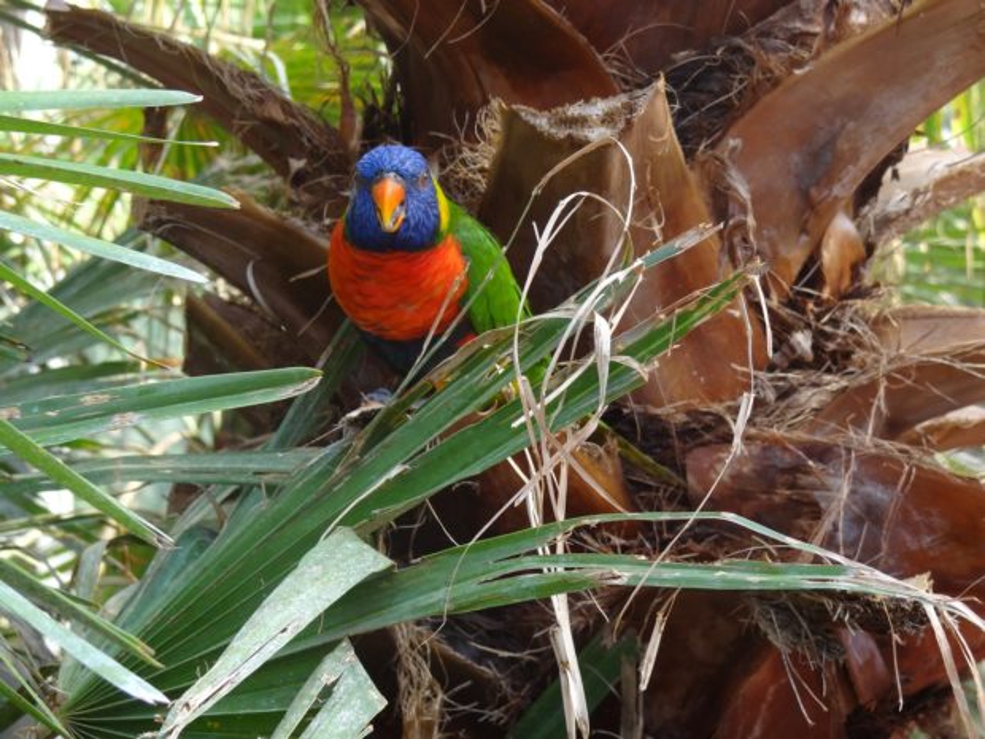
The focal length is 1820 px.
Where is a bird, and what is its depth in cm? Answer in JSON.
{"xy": [417, 263], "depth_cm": 100.8}
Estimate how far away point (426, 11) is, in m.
0.878
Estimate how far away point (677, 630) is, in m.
0.844
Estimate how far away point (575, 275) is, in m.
0.877
